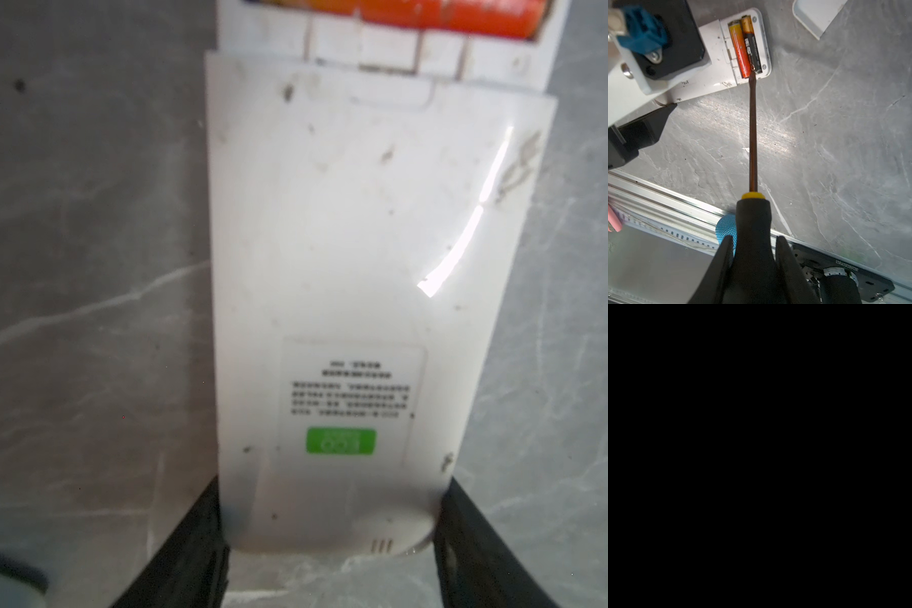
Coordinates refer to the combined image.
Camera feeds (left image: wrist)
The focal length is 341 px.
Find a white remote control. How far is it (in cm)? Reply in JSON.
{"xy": [358, 263], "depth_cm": 6.1}
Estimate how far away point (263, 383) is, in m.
0.067
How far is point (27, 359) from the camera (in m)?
0.083
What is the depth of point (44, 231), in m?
0.074
